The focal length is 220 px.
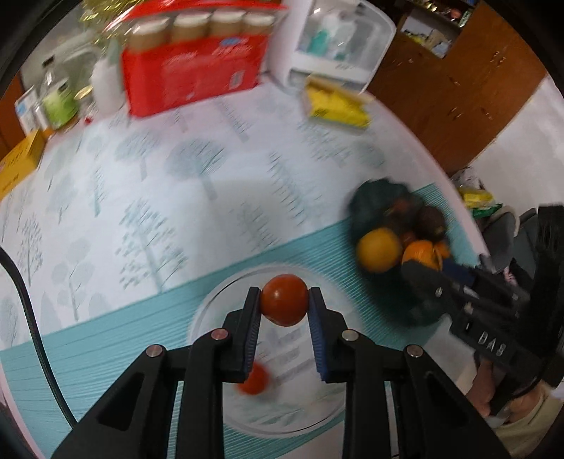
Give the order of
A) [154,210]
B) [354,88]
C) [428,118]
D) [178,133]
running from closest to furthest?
[154,210], [178,133], [354,88], [428,118]

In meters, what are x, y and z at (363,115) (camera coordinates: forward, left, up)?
(0.362, -0.166, 0.250)

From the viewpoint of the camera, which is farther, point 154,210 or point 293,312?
point 154,210

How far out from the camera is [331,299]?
0.241m

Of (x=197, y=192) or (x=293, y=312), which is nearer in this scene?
(x=293, y=312)

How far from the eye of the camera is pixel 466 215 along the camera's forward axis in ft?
1.368

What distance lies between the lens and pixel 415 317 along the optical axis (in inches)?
9.23

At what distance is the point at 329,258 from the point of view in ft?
0.863

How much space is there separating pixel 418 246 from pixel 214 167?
0.870 feet

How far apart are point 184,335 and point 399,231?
0.297 metres

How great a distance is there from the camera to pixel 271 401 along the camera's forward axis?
17.8cm

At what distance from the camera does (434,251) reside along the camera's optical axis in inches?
5.99

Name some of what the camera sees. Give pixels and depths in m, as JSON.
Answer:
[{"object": "small red tomato", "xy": [284, 300], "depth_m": 0.105}]

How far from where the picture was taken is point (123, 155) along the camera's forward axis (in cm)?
25.4

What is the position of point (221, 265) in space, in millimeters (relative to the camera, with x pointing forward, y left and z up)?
(229, 64, -28)

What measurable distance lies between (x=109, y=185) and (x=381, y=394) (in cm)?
34.9

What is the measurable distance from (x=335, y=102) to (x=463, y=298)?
38.6cm

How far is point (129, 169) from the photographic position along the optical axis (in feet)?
0.810
